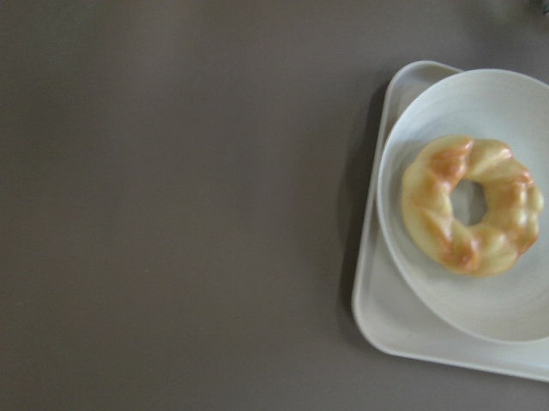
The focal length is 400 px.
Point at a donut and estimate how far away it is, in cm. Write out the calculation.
Pixel: (485, 248)
Endpoints: (419, 153), (521, 254)
Span in the image = sqrt((521 - 419)^2 + (254 - 153)^2) = 144 px
Physical span ≈ 10.6 cm
Distance from the camera = focal length * physical span / span in the image = 400 * 10.6 / 144 = 29.4 cm
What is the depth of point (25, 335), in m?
0.235
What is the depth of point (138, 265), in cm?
25.2
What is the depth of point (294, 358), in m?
0.267
